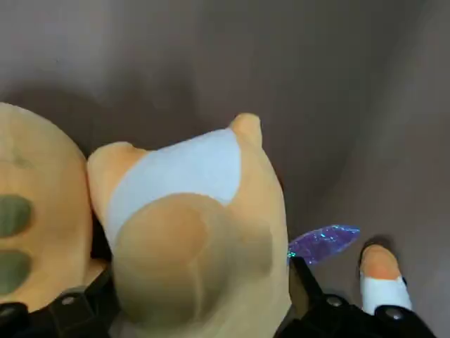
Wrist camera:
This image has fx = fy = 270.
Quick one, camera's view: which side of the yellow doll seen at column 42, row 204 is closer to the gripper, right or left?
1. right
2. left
1
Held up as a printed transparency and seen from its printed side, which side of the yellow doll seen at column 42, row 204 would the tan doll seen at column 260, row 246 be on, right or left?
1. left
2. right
2
